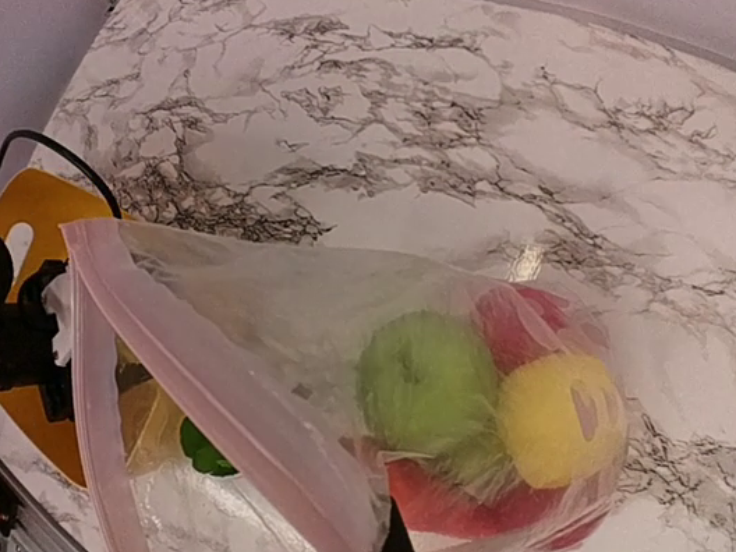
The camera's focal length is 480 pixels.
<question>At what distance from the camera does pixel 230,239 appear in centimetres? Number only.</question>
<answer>43.5</answer>
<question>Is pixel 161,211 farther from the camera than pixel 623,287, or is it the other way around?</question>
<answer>pixel 161,211</answer>
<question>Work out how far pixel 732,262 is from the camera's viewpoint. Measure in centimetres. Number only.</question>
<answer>31.5</answer>
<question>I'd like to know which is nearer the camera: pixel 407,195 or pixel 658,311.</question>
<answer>pixel 658,311</answer>
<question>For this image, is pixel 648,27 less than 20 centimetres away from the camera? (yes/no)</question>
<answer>No.</answer>
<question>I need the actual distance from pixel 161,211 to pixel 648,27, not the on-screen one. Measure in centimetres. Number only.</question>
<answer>54.4</answer>
